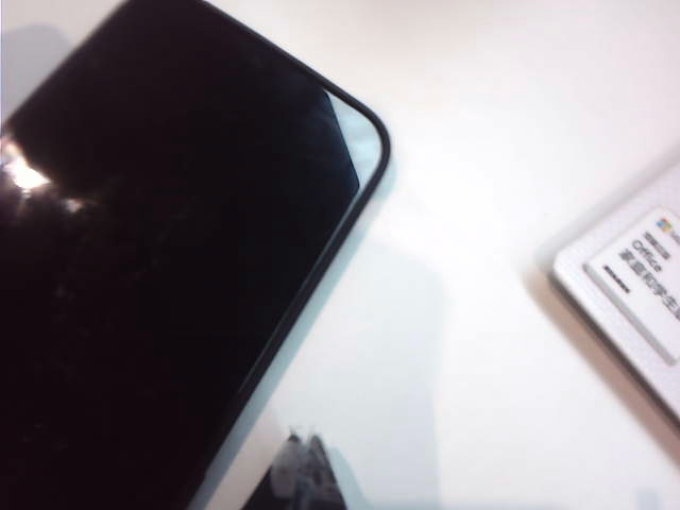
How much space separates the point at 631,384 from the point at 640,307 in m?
0.02

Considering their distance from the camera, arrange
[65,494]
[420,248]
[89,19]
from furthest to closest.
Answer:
[89,19], [420,248], [65,494]

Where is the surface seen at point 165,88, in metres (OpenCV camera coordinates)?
(-0.049, -0.045, 0.132)

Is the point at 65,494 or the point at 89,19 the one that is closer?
the point at 65,494

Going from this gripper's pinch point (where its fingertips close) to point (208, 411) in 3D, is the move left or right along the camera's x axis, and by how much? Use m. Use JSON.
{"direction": "left", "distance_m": 0.021}

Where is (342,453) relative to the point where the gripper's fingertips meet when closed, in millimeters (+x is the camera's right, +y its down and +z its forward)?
(8, 9, 16)

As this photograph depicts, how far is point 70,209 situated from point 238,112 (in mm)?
49

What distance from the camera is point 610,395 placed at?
117 mm

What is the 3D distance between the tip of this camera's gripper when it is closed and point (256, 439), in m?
0.02

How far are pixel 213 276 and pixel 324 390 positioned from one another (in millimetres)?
38

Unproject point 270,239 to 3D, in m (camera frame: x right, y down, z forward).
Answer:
(-0.019, -0.003, 0.118)

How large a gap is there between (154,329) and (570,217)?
110mm

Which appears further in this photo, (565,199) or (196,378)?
(565,199)

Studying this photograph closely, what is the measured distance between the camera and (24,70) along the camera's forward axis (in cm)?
14.3

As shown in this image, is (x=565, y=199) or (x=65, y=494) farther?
(x=565, y=199)

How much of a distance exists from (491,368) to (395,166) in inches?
2.33

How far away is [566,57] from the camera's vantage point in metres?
0.15

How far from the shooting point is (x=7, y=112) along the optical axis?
138 mm

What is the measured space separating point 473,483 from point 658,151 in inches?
4.11

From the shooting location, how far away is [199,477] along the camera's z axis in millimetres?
101

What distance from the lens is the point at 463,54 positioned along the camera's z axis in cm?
14.7

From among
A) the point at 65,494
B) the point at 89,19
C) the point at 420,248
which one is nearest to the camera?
the point at 65,494

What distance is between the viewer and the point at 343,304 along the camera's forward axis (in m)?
0.12

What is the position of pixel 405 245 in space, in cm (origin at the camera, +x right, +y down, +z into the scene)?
(1.6, -0.2, 12.8)

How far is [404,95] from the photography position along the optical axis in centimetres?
14.3

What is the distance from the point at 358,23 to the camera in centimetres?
15.0
